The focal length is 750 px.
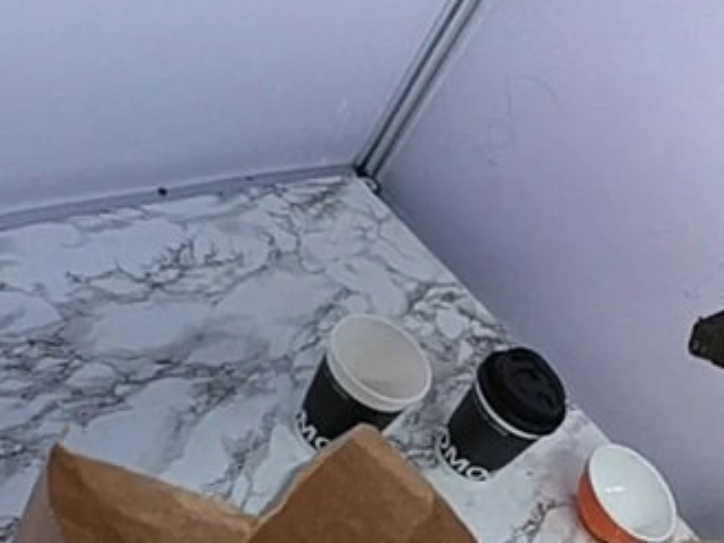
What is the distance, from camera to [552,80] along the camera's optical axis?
88.1 centimetres

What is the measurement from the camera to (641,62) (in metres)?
0.802

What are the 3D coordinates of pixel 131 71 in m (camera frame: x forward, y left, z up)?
(0.672, 0.219, 0.191)

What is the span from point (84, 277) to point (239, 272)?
164 mm

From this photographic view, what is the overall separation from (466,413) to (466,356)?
189 millimetres

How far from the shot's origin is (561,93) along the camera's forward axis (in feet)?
2.877

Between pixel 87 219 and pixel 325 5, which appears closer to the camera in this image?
pixel 87 219

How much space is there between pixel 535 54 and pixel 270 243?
0.404 metres

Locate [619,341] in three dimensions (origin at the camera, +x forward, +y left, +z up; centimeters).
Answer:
(88.1, -31.7, -8.4)

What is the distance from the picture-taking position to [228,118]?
81.6cm

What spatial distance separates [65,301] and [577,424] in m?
0.568

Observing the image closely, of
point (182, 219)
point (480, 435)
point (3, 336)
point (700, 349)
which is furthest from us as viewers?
point (182, 219)

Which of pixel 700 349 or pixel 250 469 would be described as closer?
pixel 700 349

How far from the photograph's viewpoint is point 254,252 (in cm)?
79.0

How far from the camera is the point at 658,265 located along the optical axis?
83.2cm

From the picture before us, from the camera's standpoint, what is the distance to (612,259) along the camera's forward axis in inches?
34.24

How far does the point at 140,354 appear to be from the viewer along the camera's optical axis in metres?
0.616

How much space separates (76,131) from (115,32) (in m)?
0.108

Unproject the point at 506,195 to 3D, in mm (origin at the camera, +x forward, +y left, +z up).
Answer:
(952, -187, 99)

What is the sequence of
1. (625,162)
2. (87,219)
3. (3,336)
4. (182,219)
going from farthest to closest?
(625,162) → (182,219) → (87,219) → (3,336)

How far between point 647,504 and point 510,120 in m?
0.496

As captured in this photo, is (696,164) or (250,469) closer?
(250,469)

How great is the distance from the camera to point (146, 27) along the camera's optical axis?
2.117 feet
